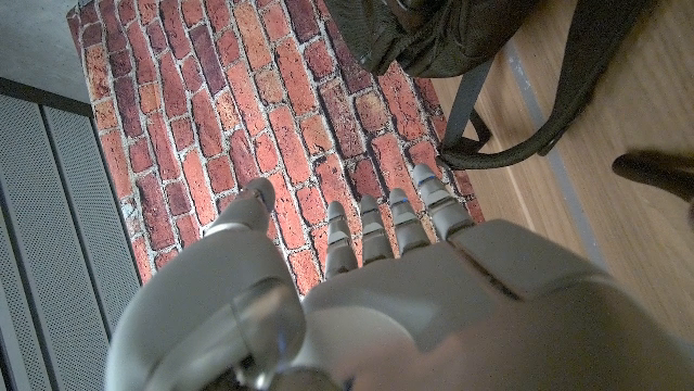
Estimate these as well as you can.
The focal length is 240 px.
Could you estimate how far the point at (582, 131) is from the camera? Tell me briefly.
About 21.8 cm.
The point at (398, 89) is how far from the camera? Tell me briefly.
Close to 55.0 cm.
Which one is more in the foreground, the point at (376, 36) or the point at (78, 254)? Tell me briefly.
The point at (376, 36).
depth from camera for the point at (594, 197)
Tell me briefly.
23.0 cm, roughly.
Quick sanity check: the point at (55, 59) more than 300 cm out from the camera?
No
